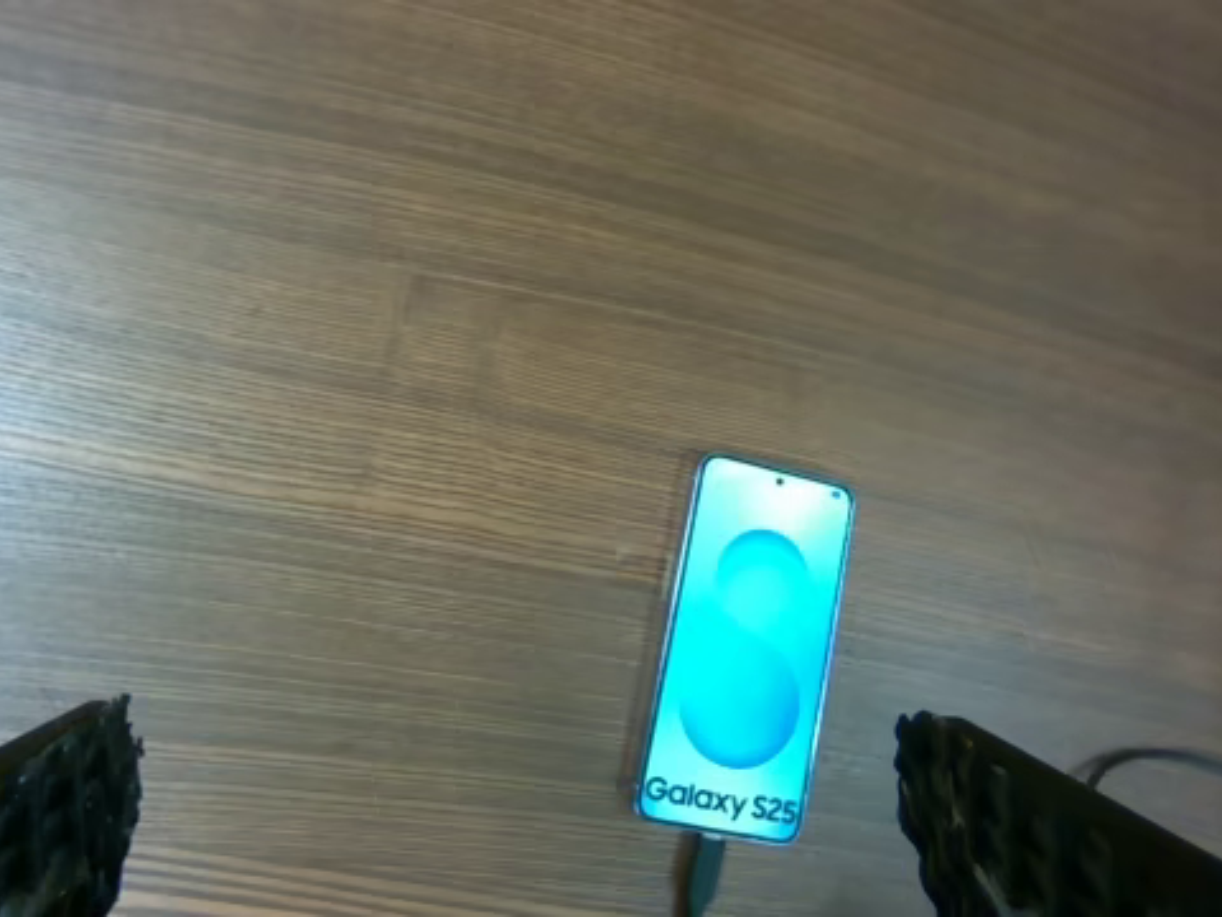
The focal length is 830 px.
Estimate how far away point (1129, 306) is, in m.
0.402
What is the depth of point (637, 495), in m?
0.335
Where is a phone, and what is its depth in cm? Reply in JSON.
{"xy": [729, 750], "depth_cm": 32.3}
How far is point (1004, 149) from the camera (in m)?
0.395
